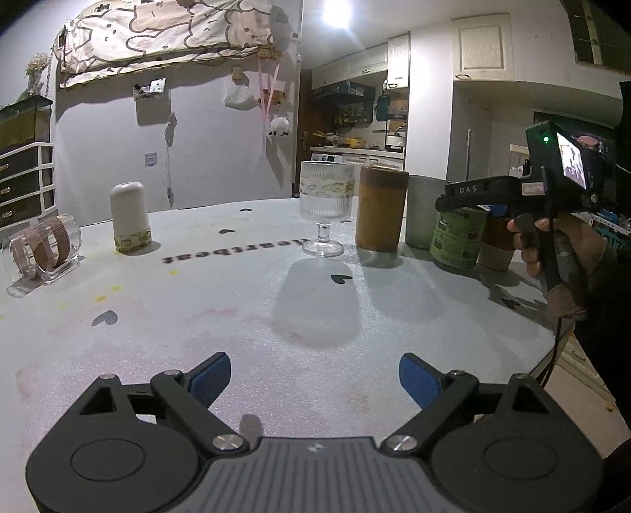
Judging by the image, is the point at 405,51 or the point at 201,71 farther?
the point at 405,51

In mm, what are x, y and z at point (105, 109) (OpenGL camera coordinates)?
(-856, 729, -807)

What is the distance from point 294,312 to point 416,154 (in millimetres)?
2046

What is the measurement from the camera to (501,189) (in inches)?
8.93

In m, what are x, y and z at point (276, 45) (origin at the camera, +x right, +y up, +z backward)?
(-0.173, 1.101, -0.994)

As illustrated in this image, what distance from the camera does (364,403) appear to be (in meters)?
0.169

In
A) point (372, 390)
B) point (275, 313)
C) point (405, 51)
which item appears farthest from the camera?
point (405, 51)

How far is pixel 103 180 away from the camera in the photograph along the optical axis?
944 mm

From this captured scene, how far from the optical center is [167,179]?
108.7 centimetres

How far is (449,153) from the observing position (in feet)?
5.343

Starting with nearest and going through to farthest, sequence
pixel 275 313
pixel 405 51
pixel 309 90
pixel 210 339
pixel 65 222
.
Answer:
pixel 210 339
pixel 275 313
pixel 65 222
pixel 405 51
pixel 309 90

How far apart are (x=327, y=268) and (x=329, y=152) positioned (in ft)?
9.604

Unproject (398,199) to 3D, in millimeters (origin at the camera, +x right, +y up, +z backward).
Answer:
(118, 123, -389)

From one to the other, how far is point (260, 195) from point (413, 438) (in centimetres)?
136.5

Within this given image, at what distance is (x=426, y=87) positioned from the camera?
1.607 m

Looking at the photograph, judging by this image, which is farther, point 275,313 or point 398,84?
point 398,84

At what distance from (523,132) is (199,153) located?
2.043 meters

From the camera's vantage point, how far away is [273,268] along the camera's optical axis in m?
0.346

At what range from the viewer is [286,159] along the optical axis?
4.217ft

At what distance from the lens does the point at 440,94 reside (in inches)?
60.27

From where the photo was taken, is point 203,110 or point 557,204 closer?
point 557,204

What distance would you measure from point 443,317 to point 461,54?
1.966 meters

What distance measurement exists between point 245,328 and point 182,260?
18.4 cm
